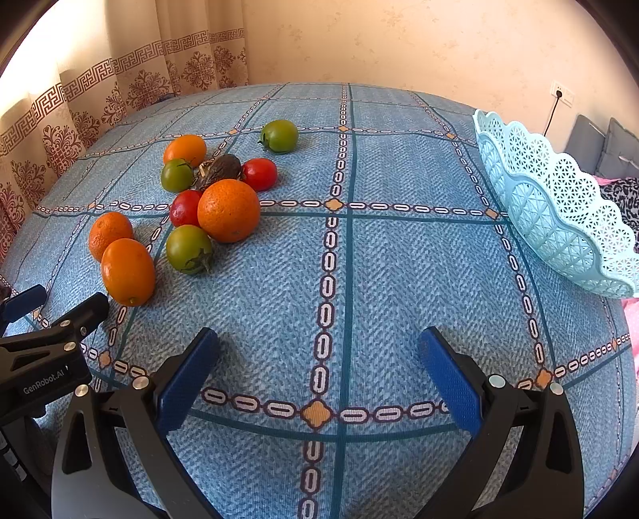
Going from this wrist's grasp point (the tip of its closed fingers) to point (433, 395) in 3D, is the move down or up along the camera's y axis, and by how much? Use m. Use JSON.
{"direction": "down", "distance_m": 0.025}

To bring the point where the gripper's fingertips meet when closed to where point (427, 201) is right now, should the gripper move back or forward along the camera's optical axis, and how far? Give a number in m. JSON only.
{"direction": "forward", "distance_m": 0.036}

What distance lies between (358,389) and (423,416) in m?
0.03

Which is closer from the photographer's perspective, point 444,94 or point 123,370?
point 123,370

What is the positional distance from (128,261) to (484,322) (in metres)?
0.20

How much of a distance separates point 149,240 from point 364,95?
380mm

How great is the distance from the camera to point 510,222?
5.84 inches

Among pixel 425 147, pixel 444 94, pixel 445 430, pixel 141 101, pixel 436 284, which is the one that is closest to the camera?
pixel 445 430

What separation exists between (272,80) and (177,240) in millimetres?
1121

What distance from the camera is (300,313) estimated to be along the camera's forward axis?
0.12 meters

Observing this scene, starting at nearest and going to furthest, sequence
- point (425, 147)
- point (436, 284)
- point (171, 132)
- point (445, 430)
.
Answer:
point (445, 430) → point (436, 284) → point (425, 147) → point (171, 132)

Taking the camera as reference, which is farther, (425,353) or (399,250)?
(399,250)

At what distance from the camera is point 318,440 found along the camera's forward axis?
0.273 feet

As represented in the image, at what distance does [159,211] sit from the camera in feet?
0.55

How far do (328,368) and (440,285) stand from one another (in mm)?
76

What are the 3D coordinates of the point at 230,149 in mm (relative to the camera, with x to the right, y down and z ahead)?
(-88, -115, 220)

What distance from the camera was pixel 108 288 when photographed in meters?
0.10

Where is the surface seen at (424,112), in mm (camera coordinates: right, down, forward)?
(154, -214, 280)

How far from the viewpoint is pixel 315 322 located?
0.12m

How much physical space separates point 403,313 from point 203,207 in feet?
0.40

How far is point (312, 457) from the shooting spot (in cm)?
7.8

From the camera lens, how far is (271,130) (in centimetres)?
19.1

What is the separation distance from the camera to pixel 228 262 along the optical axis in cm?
13.9

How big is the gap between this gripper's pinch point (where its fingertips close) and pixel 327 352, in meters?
0.02

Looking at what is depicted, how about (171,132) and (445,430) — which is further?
(171,132)

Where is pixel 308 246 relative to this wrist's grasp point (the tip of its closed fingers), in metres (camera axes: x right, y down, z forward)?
(-0.006, -0.045, 0.015)

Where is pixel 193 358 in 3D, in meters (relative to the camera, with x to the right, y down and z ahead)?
(-0.048, 0.037, 0.081)
